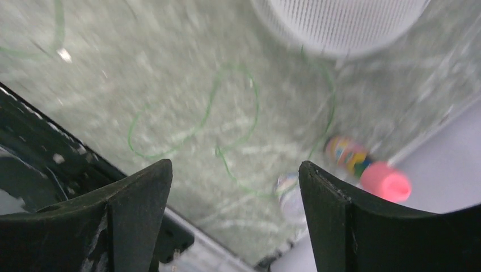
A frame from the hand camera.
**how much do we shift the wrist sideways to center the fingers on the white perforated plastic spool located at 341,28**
right: 105 millimetres

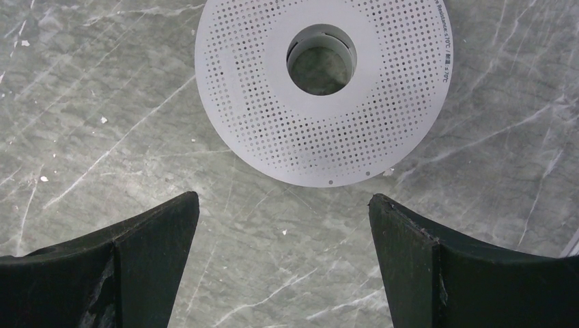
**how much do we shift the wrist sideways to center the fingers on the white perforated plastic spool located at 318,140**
right: 24 millimetres

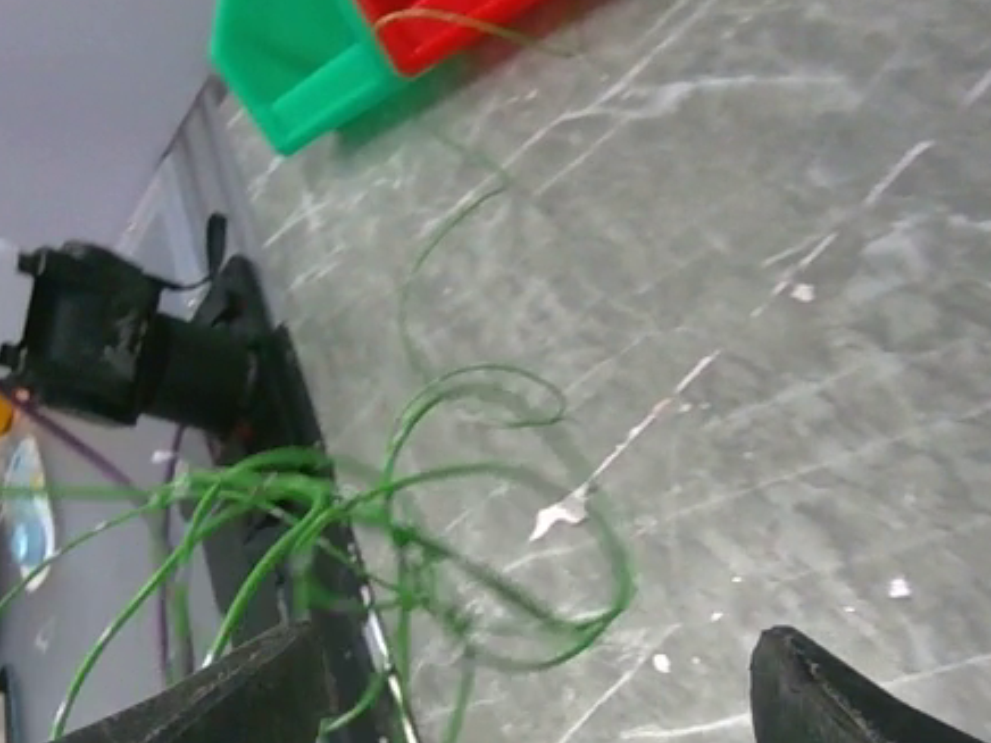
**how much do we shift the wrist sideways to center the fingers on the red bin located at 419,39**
left: 73 millimetres

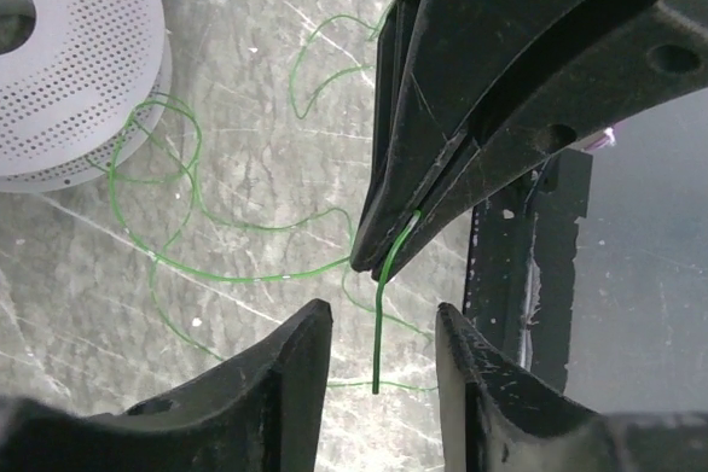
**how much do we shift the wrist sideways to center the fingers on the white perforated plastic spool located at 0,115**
left: 235 millimetres

